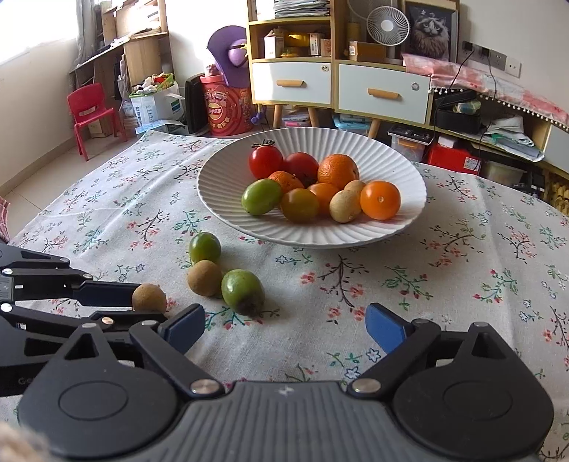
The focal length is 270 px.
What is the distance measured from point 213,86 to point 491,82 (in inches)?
49.56

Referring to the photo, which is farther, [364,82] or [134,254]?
[364,82]

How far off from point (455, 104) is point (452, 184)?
0.779 m

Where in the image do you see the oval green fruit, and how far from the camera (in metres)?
(243,297), 0.163 metres

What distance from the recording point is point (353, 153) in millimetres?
298

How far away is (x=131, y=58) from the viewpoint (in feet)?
4.184

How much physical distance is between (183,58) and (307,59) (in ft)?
3.266

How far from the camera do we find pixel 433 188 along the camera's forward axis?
0.932 ft

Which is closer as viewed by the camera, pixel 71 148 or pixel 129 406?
pixel 129 406

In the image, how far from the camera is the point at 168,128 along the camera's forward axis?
1.367m

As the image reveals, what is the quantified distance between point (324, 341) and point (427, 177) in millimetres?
250

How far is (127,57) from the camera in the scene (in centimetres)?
124.7

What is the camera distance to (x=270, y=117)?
1.277 metres

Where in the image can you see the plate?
(324, 236)

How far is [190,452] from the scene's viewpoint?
34 millimetres

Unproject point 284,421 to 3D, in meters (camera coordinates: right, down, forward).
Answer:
(0.000, 0.037, 0.044)

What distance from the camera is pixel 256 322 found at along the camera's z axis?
0.556 ft

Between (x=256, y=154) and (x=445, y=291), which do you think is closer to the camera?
(x=445, y=291)

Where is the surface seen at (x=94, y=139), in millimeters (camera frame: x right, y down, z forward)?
(-1601, -798, 1818)
